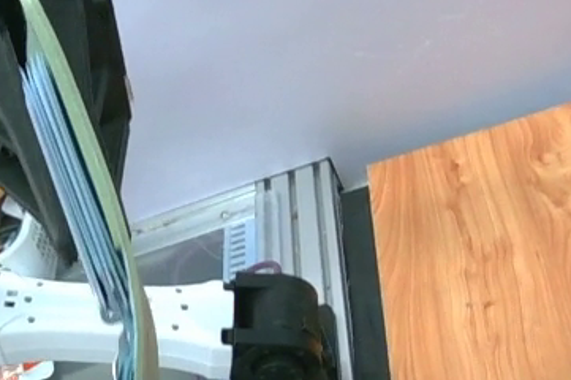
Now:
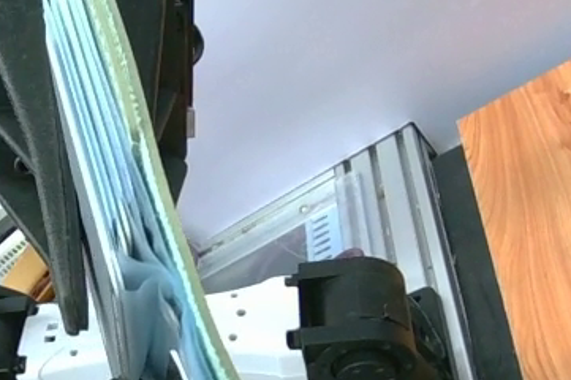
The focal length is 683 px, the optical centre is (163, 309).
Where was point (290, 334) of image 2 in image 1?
[224, 332]
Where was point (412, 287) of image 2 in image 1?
[317, 304]
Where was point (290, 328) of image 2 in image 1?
[225, 326]
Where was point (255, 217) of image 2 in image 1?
[176, 213]
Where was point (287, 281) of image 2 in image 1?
[225, 285]
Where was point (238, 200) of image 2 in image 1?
[165, 195]
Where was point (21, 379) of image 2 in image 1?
out of view
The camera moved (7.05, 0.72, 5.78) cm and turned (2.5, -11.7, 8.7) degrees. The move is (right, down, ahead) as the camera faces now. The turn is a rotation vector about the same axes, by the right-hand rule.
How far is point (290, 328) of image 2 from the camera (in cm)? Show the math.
In image 1: (225, 326)
Lens distortion: small
Without the rotation = (225, 326) rotated by (-2.5, 11.7, -8.7) degrees = (374, 336)
Shift in x = 374 - 290 = 84 px
Pixels from centre = 374 - 163 = 211 px
Depth = (focal length * move right - pixels from centre * move ahead) / shift = (683 * 7.05 - 211 * 5.78) / 84 = (4815.15 - 1219.58) / 84 = 3595.57 / 84 = 42.8 cm
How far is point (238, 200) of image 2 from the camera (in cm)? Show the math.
In image 1: (165, 195)
Lens distortion: small
Without the rotation = (165, 195) rotated by (-2.5, 11.7, -8.7) degrees = (290, 214)
Shift in x = 290 - 238 = 52 px
Pixels from centre = 290 - 163 = 127 px
Depth = (focal length * move right - pixels from centre * move ahead) / shift = (683 * 7.05 - 127 * 5.78) / 52 = (4815.15 - 734.06) / 52 = 4081.09 / 52 = 78.5 cm
